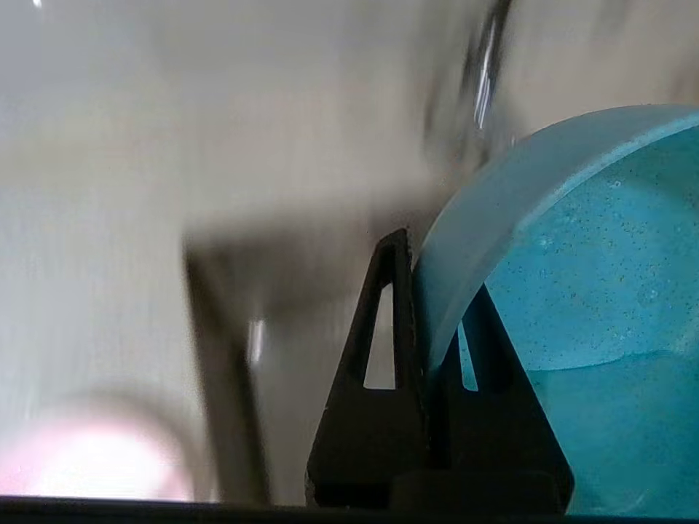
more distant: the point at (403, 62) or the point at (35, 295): the point at (403, 62)
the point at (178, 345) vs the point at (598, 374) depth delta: 197 mm
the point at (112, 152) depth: 446 mm
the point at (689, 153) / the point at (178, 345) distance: 332 mm
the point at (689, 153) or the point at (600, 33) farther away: the point at (600, 33)
